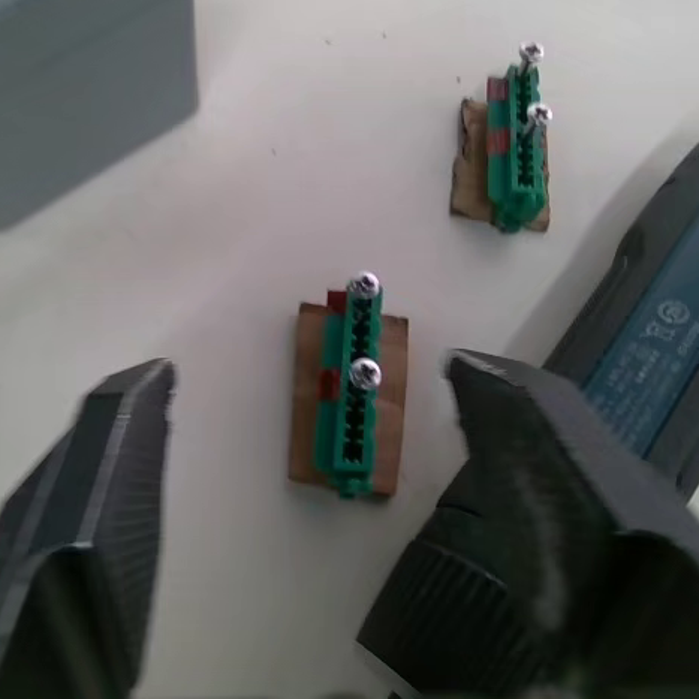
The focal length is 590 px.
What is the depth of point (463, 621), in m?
0.097
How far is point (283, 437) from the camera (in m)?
0.140
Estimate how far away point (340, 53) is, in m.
0.178
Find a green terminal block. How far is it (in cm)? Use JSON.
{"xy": [349, 380], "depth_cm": 12.8}
